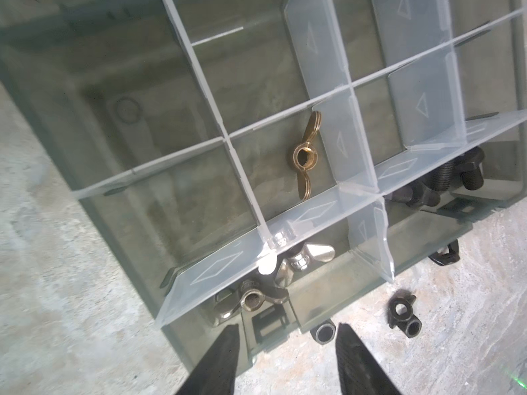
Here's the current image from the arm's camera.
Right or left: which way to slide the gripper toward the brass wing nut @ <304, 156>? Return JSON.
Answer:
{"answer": "right"}
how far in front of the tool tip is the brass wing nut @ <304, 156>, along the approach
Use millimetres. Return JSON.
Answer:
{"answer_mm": 114}
